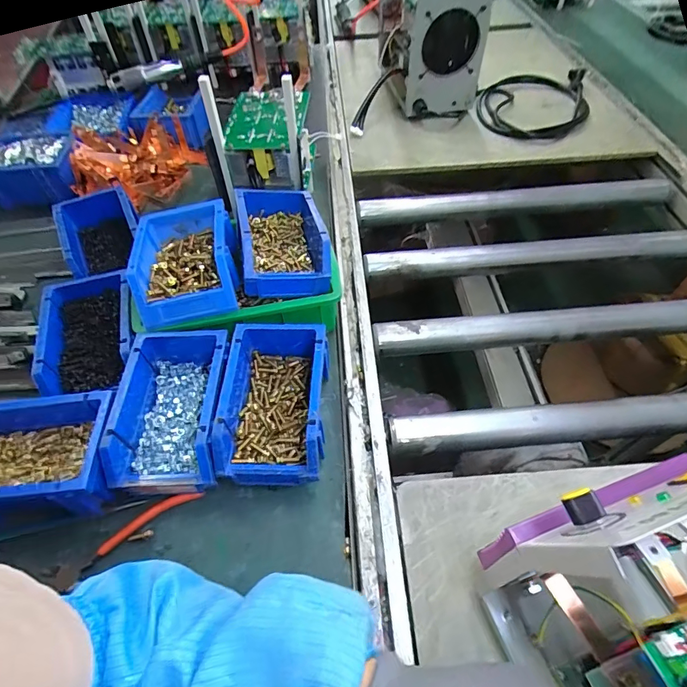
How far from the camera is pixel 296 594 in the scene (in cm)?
25.2

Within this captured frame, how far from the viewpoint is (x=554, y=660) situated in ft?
1.06

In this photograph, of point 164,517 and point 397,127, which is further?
point 397,127

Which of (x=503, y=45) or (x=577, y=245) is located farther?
(x=503, y=45)

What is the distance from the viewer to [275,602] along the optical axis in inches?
9.74

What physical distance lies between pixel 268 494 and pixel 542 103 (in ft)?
3.34

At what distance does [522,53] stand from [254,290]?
3.633 ft

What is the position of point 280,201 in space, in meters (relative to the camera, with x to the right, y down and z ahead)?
(-0.085, -0.191, 0.556)

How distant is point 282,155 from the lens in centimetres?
56.6

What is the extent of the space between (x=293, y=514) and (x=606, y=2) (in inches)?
67.98

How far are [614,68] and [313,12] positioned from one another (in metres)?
0.84

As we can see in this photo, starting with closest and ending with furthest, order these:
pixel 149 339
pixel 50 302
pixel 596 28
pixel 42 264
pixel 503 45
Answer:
pixel 149 339 → pixel 50 302 → pixel 42 264 → pixel 503 45 → pixel 596 28

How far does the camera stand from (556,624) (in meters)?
0.34

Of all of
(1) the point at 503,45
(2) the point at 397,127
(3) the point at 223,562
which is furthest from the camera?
(1) the point at 503,45

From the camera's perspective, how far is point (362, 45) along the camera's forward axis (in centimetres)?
110.9

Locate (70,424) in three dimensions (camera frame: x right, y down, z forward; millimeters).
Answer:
(-282, 83, 429)

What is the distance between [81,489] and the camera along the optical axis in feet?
1.16

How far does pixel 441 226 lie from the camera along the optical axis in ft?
3.48

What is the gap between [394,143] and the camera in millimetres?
847

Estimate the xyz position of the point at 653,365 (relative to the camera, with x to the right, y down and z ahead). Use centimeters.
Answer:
(88.4, 6.3, 118.5)

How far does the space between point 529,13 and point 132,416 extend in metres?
1.75

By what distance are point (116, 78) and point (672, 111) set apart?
1178mm

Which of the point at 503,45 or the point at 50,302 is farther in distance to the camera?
the point at 503,45
